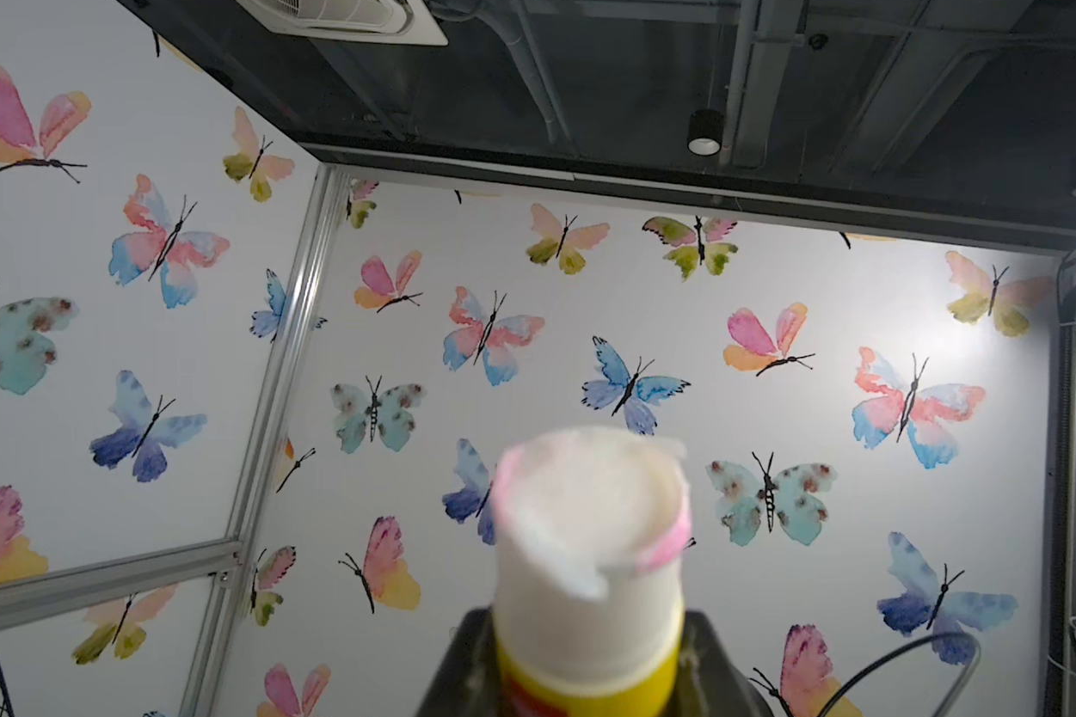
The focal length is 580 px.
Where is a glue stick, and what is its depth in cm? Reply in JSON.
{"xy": [580, 585], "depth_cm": 6.5}
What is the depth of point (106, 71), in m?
0.591
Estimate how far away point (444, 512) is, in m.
0.810
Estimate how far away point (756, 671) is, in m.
0.702
